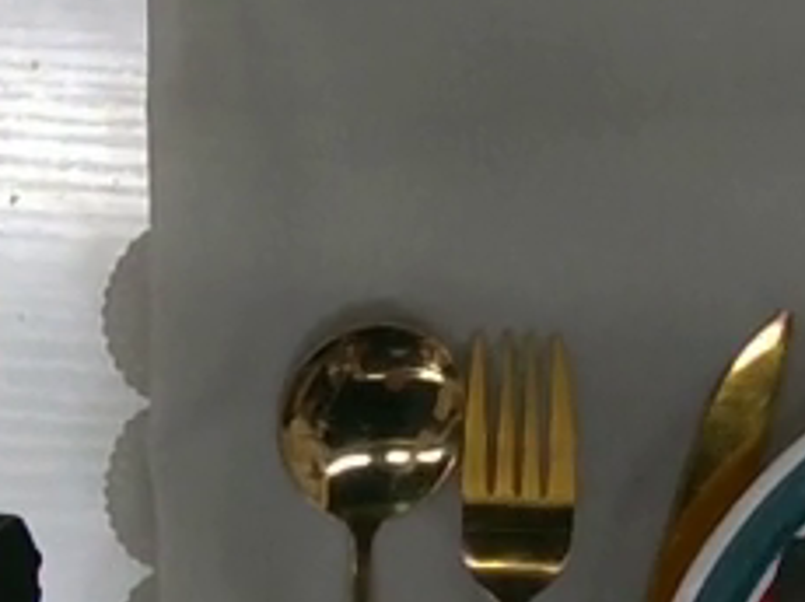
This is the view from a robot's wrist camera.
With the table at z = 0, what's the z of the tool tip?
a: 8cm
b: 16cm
b: 16cm
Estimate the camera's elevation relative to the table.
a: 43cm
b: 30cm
b: 30cm
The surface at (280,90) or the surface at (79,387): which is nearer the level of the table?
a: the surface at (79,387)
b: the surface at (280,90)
a: the surface at (79,387)
